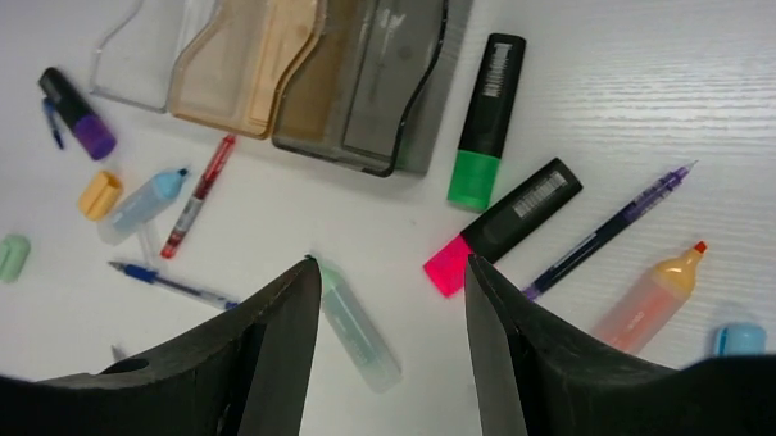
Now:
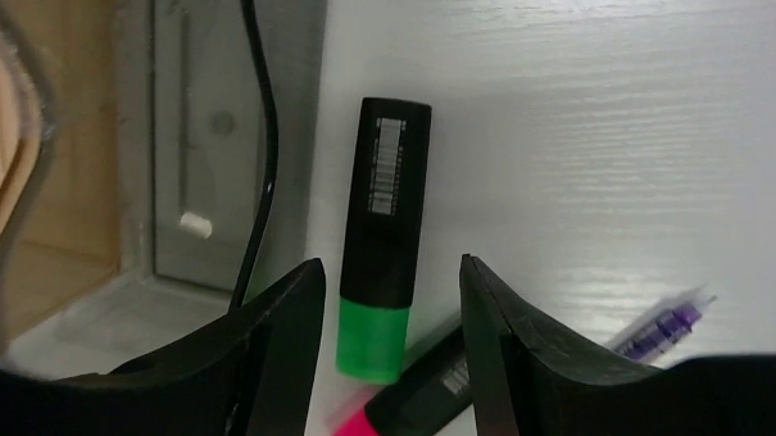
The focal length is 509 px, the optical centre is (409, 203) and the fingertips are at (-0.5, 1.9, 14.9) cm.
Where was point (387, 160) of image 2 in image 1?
[497, 66]
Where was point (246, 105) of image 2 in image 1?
[420, 43]
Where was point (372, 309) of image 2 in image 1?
[476, 154]
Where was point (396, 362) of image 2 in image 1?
[486, 193]
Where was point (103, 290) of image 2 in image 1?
[306, 154]
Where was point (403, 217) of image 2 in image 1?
[503, 99]
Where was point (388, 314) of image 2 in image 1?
[486, 159]
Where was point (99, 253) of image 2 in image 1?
[310, 129]
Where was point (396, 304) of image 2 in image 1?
[492, 153]
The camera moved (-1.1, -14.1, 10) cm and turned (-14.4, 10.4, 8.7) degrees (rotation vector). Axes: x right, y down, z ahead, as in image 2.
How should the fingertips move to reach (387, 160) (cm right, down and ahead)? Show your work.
Same point in image 1: (497, 66)
Lens distortion: small
Without the rotation = (497, 66) rotated by (14.4, -10.4, -8.7) degrees = (374, -88)
Disparity in y = -88 − 160 = -248 px
Pixels from centre = -88 − 203 = -291 px
Depth = (focal length × move down − pixels from centre × move ahead) / disparity = (509 × (-14.1) − (-291) × 10) / (-248) = (-7176.9 − (-2910)) / (-248) = -4266.9 / (-248) = 17.2 cm
Right of the camera = (x − centre x) × depth / focal length = (387 − 409) × 17.2 / 509 = -0.7 cm
Down from the camera = (y − centre y) × depth / focal length = (160 − 203) × 17.2 / 509 = -1.5 cm
From the fingertips = (right, down, depth) − fingertips = (-0.7, -1.5, 17.2) − (-0.5, 1.9, 14.9) = (-0.2, -3.4, 2.3) cm
Between the fingers? no
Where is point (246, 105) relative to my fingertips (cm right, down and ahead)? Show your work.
Same point in image 1: (420, 43)
Lens distortion: small
Without the rotation = (420, 43) rotated by (14.4, -10.4, -8.7) degrees = (284, -110)
Disparity in y = -110 − 105 = -215 px
Pixels from centre = -110 − 203 = -313 px
Depth = (focal length × move down − pixels from centre × move ahead) / disparity = (509 × (-14.1) − (-313) × 10) / (-215) = (-7176.9 − (-3130)) / (-215) = -4046.9 / (-215) = 18.8 cm
Right of the camera = (x − centre x) × depth / focal length = (246 − 409) × 18.8 / 509 = -6.0 cm
Down from the camera = (y − centre y) × depth / focal length = (105 − 203) × 18.8 / 509 = -3.6 cm
From the fingertips = (right, down, depth) − fingertips = (-6.0, -3.6, 18.8) − (-0.5, 1.9, 14.9) = (-5.5, -5.5, 3.9) cm
Between the fingers? no
